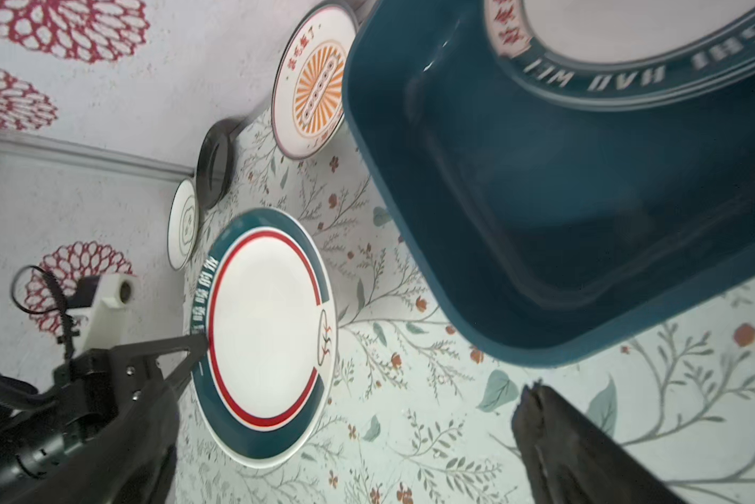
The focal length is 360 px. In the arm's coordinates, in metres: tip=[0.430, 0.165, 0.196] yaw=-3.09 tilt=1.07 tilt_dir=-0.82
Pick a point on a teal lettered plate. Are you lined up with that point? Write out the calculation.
Teal lettered plate: at (264, 312)
Going straight down, the gripper lands at: (527, 364)
Gap right in the picture ≈ -0.199 m
Gap up in the picture ≈ 0.020 m
Picture right, in the arm's axes = (cos(yaw), sin(yaw)) = (cos(-3.09), sin(-3.09)) = (-0.999, -0.052)
Picture up, in the arm's axes = (-sin(yaw), cos(yaw)) = (0.052, -0.999)
Move = gap right · picture right + gap up · picture up = -0.199 · (-0.999, -0.052) + 0.020 · (0.052, -0.999) = (0.200, -0.010) m
Target = tip + move = (0.430, 0.165) + (0.200, -0.010) = (0.630, 0.155) m
Distance to move = √(0.200² + (-0.010)²) = 0.200 m
Lined up (within 0.02 m)? 0.200 ≥ 0.02, so no
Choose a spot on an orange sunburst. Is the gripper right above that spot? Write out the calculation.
Orange sunburst: at (317, 92)
Going straight down, the gripper lands at: (527, 364)
Gap right in the picture ≈ -0.246 m
Gap up in the picture ≈ 0.262 m
Picture right, in the arm's axes = (cos(yaw), sin(yaw)) = (cos(-3.09), sin(-3.09)) = (-0.999, -0.052)
Picture up, in the arm's axes = (-sin(yaw), cos(yaw)) = (0.052, -0.999)
Move = gap right · picture right + gap up · picture up = -0.246 · (-0.999, -0.052) + 0.262 · (0.052, -0.999) = (0.259, -0.249) m
Target = tip + move = (0.430, 0.165) + (0.259, -0.249) = (0.689, -0.084) m
Distance to move = √(0.259² + (-0.249)²) = 0.359 m
Lined up (within 0.02 m)? 0.359 ≥ 0.02, so no
